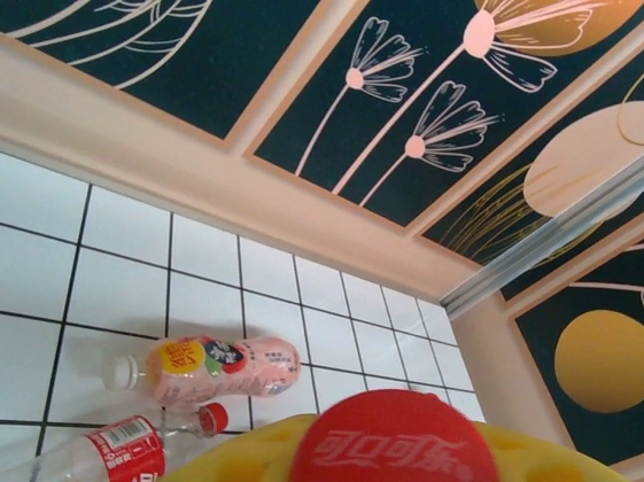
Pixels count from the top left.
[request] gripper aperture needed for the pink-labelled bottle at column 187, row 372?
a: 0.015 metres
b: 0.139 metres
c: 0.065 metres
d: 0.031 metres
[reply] c
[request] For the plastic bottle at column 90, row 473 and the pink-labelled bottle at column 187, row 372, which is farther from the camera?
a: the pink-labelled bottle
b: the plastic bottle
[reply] a
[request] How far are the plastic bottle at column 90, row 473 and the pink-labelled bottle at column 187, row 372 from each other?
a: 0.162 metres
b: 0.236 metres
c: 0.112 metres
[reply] c
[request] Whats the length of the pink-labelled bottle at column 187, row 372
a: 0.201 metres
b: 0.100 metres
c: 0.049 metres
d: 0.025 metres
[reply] a
